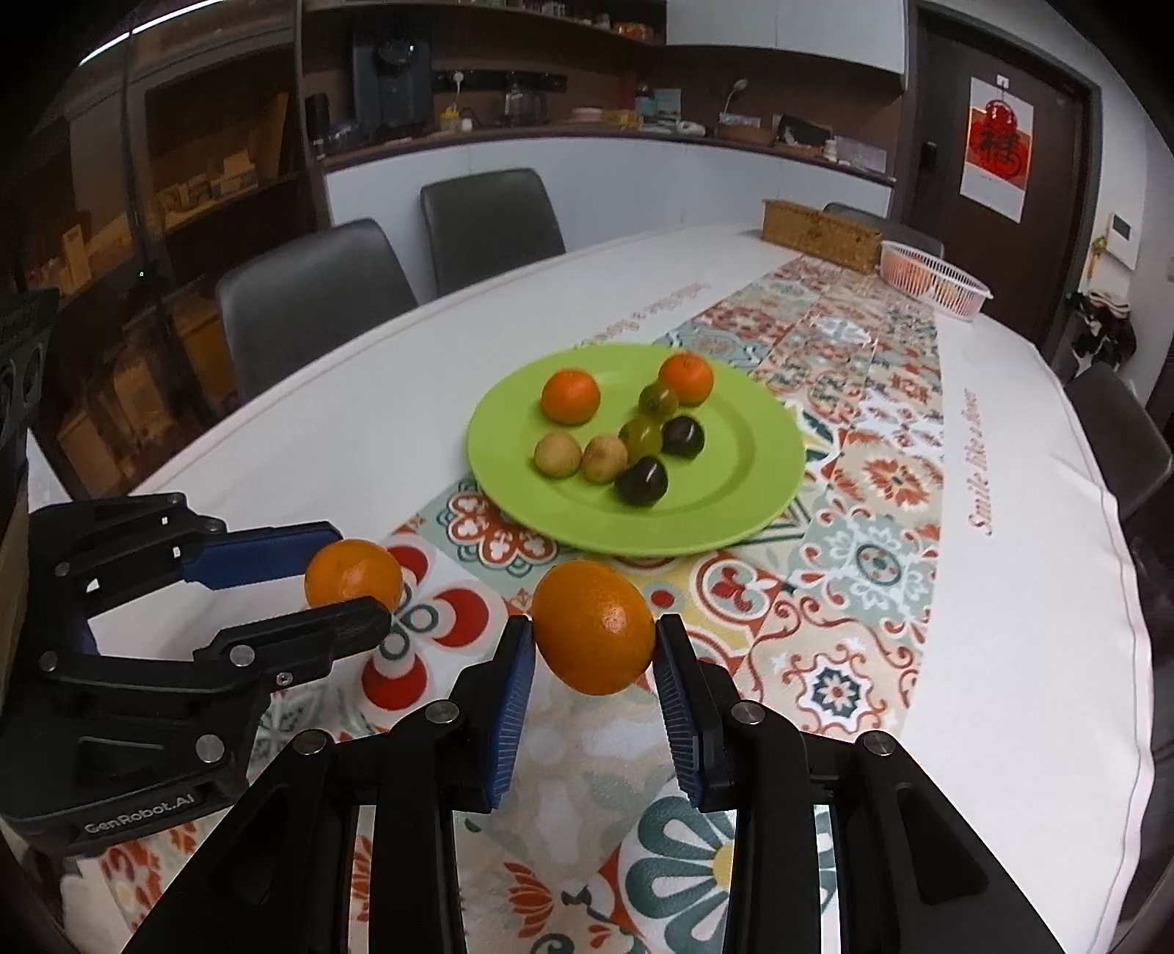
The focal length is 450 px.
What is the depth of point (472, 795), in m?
0.062
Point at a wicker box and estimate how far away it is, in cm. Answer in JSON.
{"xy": [817, 233], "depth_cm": 72.7}
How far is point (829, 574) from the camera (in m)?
0.225
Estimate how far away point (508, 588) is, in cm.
22.3
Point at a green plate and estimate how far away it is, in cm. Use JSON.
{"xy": [723, 494], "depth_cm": 25.4}
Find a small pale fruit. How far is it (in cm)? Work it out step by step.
Location: (556, 455)
Opposite edges: (541, 439), (574, 472)
Size in pixels = √((574 - 541)² + (472 - 439)²) = 47 px
Real size ≈ 2.8 cm
Distance = focal length × real size / size in pixels = 450 × 2.8 / 47 = 26.8 cm
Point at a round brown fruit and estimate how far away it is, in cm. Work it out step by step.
Location: (605, 455)
Opposite edges: (584, 477), (621, 440)
Size in pixels = √((621 - 584)² + (477 - 440)²) = 52 px
Real size ≈ 2.9 cm
Distance = focal length × real size / size in pixels = 450 × 2.9 / 52 = 25.1 cm
